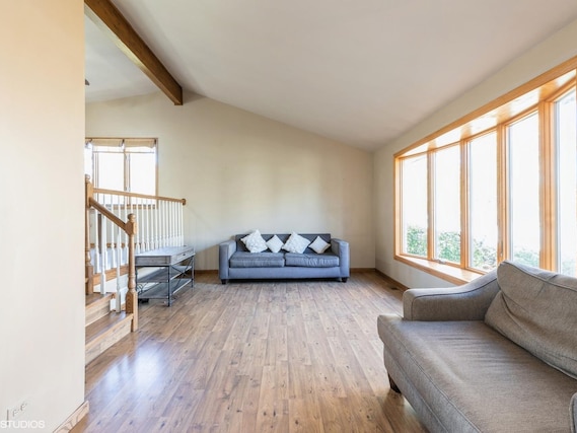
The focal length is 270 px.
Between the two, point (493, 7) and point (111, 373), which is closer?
point (493, 7)

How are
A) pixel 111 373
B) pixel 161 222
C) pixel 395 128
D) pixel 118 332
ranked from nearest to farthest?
pixel 111 373, pixel 118 332, pixel 395 128, pixel 161 222

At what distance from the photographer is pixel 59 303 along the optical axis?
1.42 m

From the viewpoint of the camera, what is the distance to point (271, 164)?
5505 mm

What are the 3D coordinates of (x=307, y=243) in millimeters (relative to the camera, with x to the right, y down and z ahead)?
(365, 518, 5219)

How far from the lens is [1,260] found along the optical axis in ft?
3.67

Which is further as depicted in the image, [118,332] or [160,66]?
[160,66]

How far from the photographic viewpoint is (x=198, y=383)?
1.89 meters

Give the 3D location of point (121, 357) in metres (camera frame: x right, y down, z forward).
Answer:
(-1.37, 1.16, 2.24)

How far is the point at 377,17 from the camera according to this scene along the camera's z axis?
2.05 meters

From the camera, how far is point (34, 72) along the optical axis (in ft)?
4.20

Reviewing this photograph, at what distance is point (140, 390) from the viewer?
1.81 meters

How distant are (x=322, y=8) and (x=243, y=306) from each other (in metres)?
3.19

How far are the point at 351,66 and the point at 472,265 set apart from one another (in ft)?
8.37

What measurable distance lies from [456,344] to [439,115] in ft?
8.68

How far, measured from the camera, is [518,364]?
1.27m

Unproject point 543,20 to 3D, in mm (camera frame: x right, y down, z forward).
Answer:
(1554, -1195, 1693)

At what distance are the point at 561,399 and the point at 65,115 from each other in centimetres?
256

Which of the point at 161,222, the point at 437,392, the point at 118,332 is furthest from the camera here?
the point at 161,222

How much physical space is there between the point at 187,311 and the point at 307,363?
1.81 m

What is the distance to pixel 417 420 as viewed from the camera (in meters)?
1.56

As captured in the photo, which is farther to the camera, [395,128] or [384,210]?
[384,210]

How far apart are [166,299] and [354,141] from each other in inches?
161
